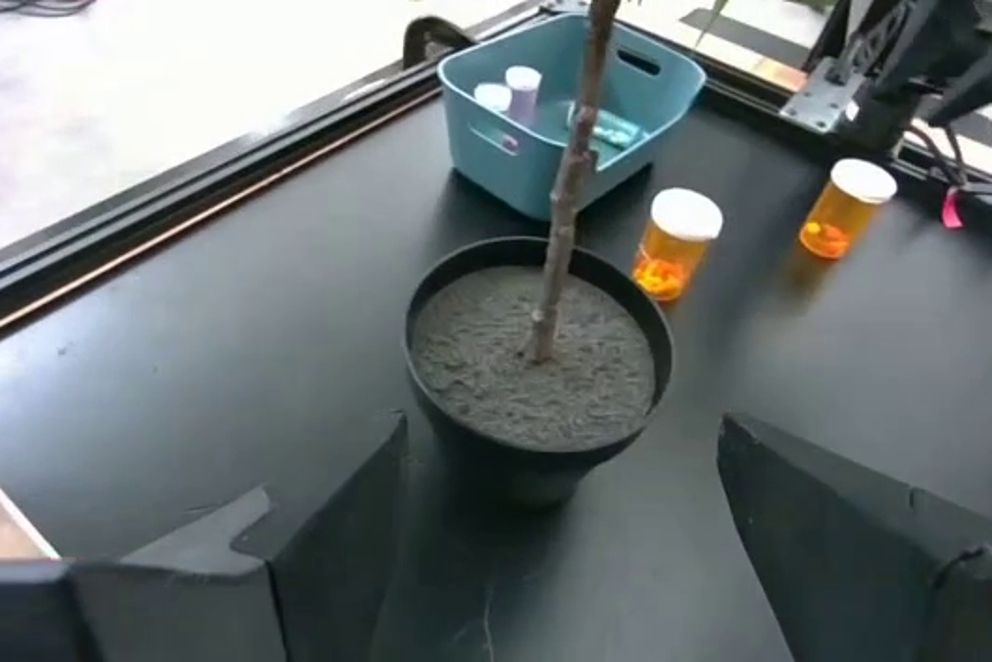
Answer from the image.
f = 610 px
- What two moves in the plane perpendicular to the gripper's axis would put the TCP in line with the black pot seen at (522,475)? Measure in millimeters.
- left by 7 millimeters, then down by 91 millimeters
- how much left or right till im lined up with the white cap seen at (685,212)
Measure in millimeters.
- right by 100 millimeters
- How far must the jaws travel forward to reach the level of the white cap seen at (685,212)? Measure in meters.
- 0.298 meters
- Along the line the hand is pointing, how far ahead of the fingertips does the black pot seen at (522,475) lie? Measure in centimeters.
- 12.5 centimeters
